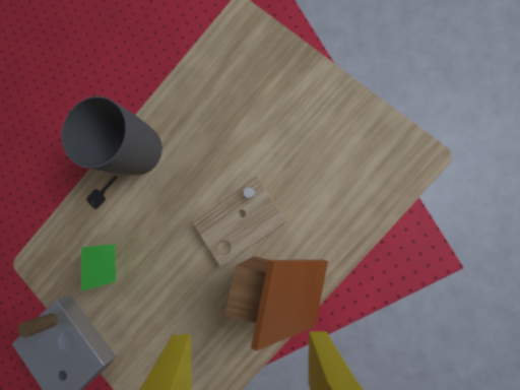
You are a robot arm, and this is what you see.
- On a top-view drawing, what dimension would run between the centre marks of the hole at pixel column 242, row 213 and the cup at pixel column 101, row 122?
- 17.1 cm
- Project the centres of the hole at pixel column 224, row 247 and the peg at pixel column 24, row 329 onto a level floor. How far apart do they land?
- 24.1 cm
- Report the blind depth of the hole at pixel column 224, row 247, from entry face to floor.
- 0.7 cm
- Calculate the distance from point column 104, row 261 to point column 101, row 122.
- 17.5 cm
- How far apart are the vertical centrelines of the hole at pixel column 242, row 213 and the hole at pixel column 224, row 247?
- 4.7 cm
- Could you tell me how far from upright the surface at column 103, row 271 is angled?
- 0°
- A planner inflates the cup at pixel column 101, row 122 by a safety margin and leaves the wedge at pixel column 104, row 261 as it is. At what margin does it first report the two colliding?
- 9.0 cm
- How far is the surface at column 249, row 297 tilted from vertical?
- 90°
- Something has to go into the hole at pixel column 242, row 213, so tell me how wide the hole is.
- 0.9 cm
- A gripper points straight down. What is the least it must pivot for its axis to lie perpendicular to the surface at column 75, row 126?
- 89°
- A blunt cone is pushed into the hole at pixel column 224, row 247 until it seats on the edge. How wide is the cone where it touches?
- 1.8 cm
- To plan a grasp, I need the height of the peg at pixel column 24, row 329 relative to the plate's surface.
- 3.8 cm
